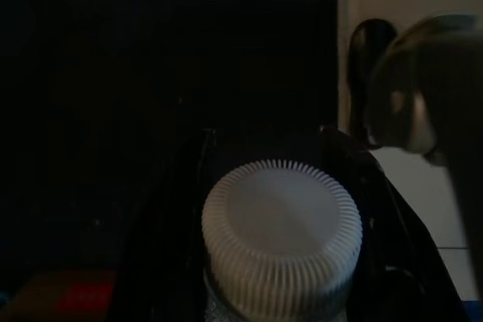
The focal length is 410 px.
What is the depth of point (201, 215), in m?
0.08
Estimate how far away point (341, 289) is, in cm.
6.7
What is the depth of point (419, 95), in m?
0.21
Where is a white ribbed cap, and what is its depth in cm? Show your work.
Location: (282, 225)
Edge pixels: (210, 256), (361, 231)
Apparent size = sqrt((361 - 210)**2 + (256 - 231)**2) = 153 px
True size ~ 2.6 cm
Depth = focal length * true size / apparent size = 410 * 2.6 / 153 = 7.0 cm
